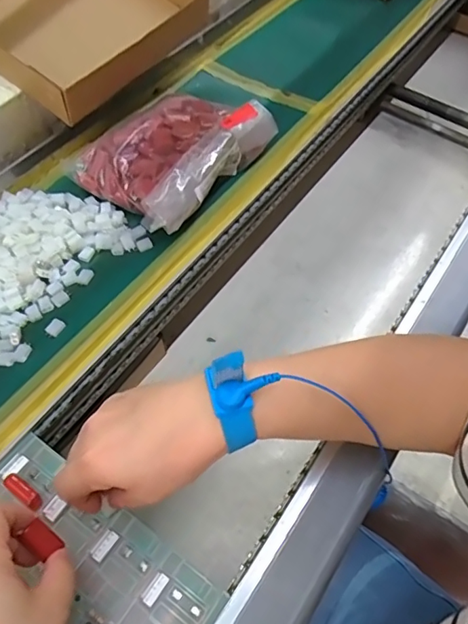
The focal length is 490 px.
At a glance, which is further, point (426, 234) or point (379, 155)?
point (379, 155)

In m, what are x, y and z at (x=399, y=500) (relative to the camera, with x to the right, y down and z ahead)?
(0.200, 0.229, 0.598)

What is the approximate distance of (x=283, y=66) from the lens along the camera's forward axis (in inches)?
26.28

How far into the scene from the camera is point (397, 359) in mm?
340

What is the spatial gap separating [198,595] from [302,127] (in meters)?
0.476

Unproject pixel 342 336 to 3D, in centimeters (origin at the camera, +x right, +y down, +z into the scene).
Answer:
(12.3, 2.7, 55.8)

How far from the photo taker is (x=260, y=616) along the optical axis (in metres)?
0.314

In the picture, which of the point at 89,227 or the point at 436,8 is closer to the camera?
the point at 89,227

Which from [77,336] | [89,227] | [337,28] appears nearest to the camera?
[77,336]

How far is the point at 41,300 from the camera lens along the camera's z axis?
1.407 feet

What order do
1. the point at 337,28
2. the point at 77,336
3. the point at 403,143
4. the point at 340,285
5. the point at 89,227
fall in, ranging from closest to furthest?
the point at 77,336, the point at 89,227, the point at 340,285, the point at 337,28, the point at 403,143

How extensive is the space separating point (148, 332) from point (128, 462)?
7.34 inches

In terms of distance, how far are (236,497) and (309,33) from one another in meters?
0.592

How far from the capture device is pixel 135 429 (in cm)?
28.7

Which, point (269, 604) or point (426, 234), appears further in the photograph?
point (426, 234)

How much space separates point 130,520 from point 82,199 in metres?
0.310

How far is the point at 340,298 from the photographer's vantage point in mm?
581

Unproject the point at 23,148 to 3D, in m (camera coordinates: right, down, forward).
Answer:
(-0.230, -0.178, 0.539)

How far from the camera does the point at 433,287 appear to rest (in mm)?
453

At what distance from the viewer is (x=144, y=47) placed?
0.510 metres

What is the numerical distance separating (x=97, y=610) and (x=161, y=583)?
0.141 ft

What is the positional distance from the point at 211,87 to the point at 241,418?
46.7 centimetres

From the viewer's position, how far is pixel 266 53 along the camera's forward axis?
668 millimetres
